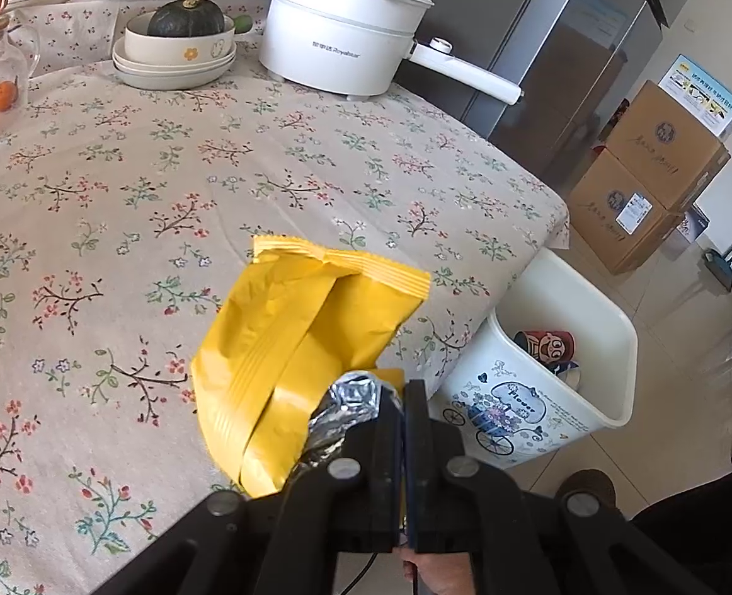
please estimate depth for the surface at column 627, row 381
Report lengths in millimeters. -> Approximately 402 mm.
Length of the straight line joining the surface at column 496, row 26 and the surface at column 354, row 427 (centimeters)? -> Roughly 75.0 cm.
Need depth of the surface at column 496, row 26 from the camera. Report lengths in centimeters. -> That's 56.4 cm.
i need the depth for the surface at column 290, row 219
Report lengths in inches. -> Approximately 12.3 in.
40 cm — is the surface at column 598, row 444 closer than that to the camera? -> No
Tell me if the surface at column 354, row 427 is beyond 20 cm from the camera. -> No
